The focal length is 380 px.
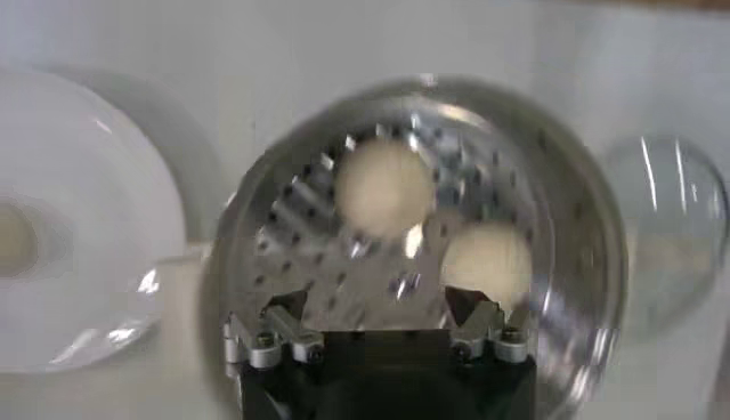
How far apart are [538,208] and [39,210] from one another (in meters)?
0.499

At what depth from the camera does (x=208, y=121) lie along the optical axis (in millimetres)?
406

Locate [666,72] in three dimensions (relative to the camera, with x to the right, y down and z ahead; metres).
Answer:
(0.387, -0.187, 0.482)

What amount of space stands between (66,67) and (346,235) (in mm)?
337

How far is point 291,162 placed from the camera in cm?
28.5

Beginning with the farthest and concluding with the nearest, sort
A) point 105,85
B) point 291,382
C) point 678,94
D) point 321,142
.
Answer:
point 678,94 > point 105,85 > point 321,142 > point 291,382

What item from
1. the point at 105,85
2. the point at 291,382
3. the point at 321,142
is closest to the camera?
the point at 291,382

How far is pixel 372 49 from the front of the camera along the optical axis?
419 mm

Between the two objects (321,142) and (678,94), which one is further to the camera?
(678,94)

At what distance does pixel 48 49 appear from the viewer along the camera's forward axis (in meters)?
0.369

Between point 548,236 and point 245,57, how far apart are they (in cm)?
35.1

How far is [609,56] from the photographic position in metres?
0.464

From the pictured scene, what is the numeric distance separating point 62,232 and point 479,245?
1.419 feet

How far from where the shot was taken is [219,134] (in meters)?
0.410

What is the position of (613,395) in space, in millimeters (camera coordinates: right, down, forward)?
(379, 275, 574)

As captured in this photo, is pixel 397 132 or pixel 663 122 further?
pixel 663 122

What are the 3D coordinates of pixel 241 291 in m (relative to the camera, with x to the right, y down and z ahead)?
(-0.101, 0.060, 0.300)

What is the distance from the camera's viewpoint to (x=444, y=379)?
0.133 metres

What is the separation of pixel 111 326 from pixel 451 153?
414mm

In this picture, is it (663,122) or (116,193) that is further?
(663,122)

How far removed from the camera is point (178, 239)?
1.328 ft

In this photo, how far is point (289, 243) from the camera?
0.299 m

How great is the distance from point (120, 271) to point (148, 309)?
5.4 cm
